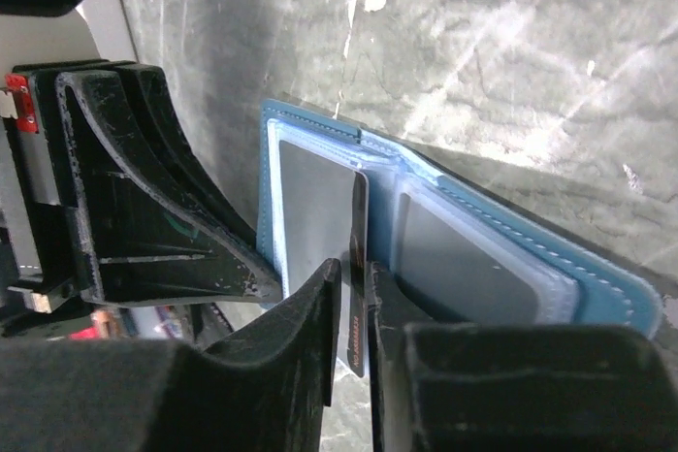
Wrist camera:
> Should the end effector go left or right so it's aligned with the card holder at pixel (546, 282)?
Right.
